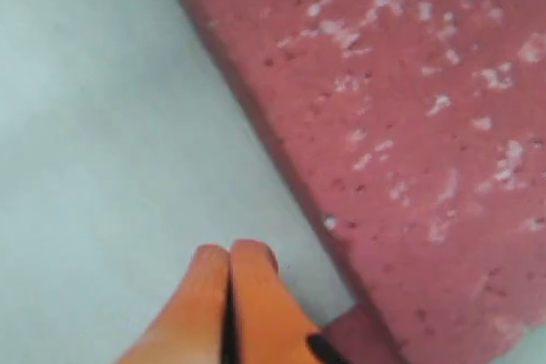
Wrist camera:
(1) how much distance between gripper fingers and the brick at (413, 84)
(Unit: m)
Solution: 0.057
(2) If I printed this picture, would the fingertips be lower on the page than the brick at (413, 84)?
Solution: yes
